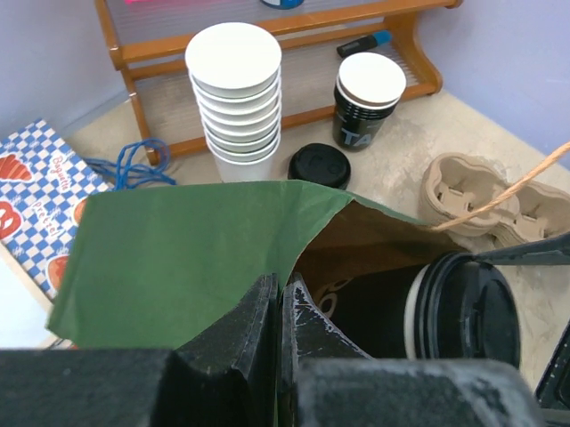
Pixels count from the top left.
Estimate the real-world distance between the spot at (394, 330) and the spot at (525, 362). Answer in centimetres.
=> approx 38.1 centimetres
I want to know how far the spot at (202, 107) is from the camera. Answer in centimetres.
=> Roughly 38.6 centimetres.
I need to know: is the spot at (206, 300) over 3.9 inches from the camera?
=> yes
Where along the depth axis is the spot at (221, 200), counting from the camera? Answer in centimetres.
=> The spot at (221, 200) sits about 18.2 centimetres away.
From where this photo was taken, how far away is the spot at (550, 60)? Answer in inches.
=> Depth: 22.2 inches.
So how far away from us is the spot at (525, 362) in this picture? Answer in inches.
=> About 18.2 inches.
